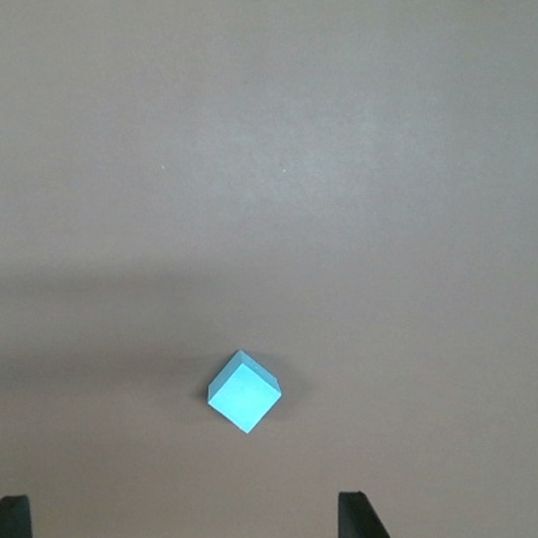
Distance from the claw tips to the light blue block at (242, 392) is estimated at 16.4 inches.
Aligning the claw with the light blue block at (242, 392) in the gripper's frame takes 1.5 inches right and 3.1 inches down.
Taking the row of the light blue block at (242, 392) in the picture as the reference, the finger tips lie below it.
